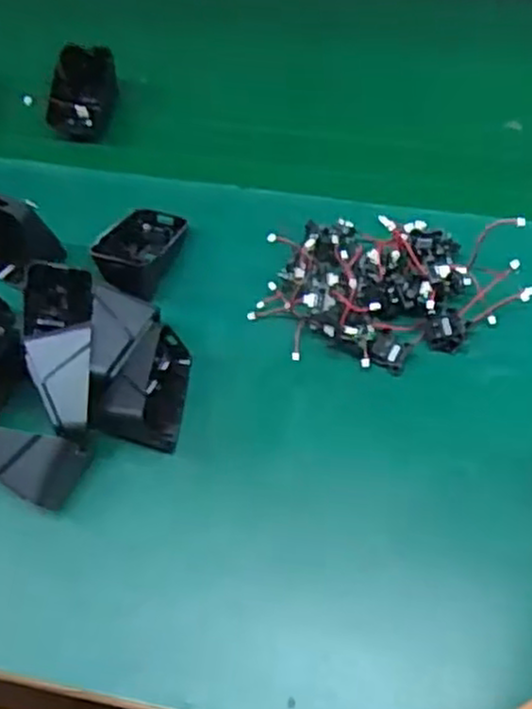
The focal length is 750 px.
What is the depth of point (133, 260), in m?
0.487
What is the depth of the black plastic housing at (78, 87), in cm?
58.0
